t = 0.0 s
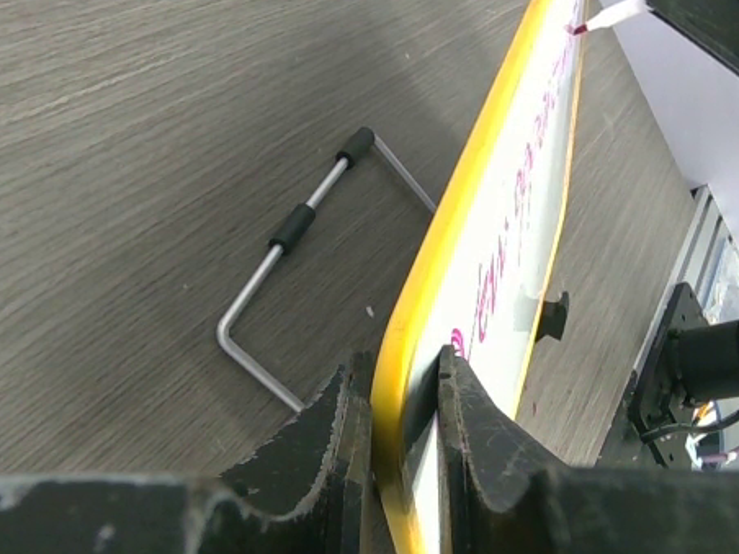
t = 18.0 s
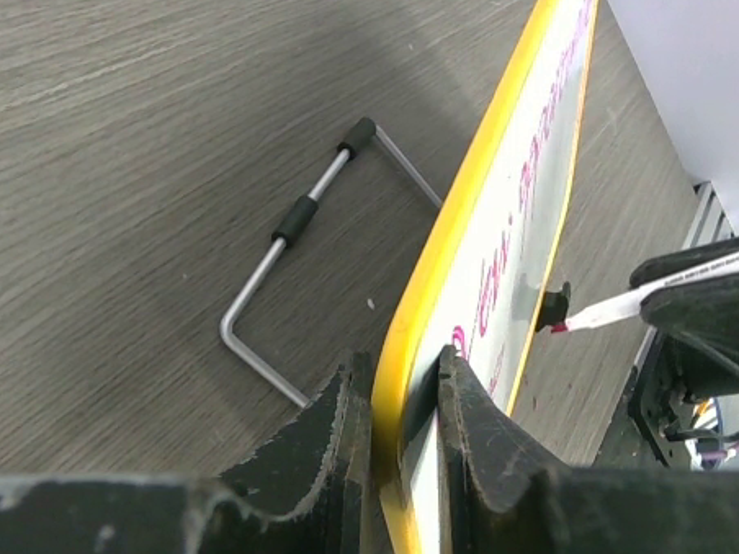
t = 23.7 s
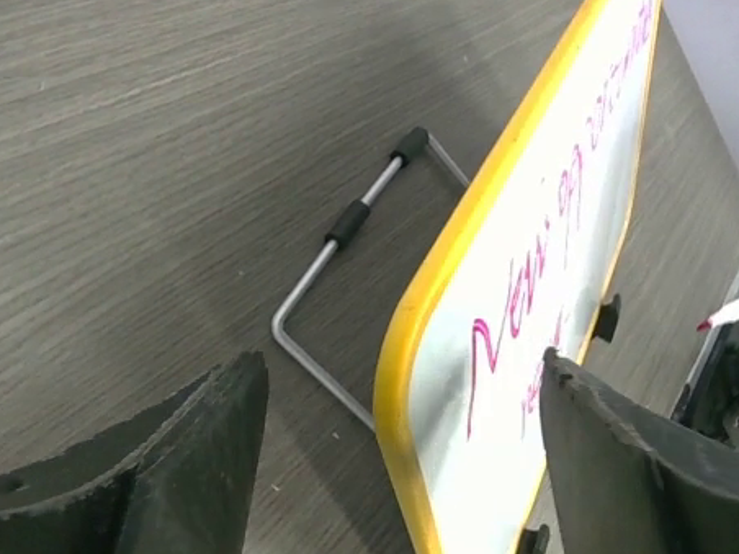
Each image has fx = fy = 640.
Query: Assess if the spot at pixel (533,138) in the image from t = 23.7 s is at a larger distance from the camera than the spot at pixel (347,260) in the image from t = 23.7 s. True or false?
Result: false
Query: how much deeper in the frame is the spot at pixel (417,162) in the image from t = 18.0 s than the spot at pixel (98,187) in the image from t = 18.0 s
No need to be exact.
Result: 128 mm
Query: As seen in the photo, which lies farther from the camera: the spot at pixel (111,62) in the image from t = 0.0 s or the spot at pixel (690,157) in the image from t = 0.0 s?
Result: the spot at pixel (690,157) in the image from t = 0.0 s
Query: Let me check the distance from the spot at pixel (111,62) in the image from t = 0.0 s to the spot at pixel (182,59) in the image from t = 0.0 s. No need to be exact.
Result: 32 mm
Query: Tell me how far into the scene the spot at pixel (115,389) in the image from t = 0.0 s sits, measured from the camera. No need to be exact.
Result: 226 mm
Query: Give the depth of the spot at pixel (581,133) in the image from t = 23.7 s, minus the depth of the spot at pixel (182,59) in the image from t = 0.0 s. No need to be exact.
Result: -73 mm
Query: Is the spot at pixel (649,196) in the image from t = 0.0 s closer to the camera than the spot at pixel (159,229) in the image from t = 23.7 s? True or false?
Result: false
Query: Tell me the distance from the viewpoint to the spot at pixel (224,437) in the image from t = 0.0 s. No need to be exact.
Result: 248 mm
